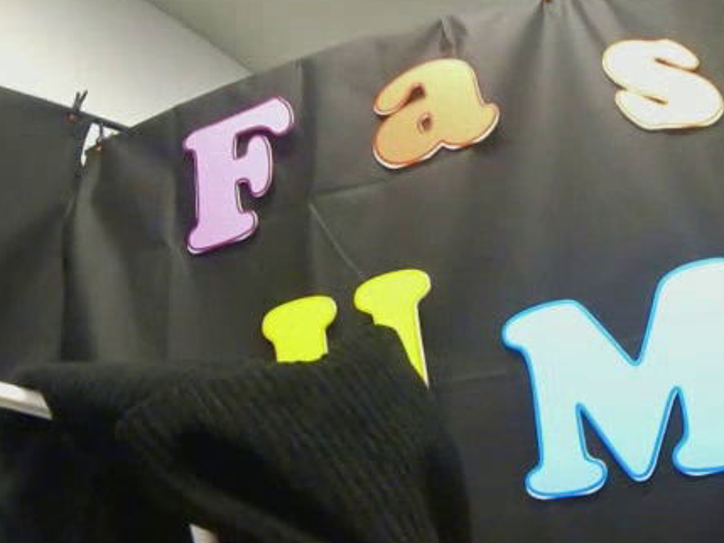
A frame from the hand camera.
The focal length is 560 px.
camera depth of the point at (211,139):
112.3 centimetres
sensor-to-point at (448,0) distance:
233.2 centimetres
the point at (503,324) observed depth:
72.5 centimetres
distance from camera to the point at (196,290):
100.7 centimetres
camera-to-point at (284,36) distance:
264.5 centimetres
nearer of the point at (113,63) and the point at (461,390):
The point at (461,390)
